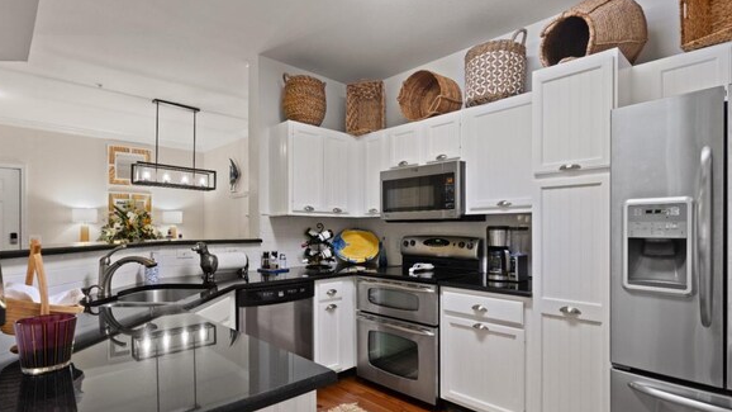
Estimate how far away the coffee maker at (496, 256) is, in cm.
273.6
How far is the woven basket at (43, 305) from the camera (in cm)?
95.0
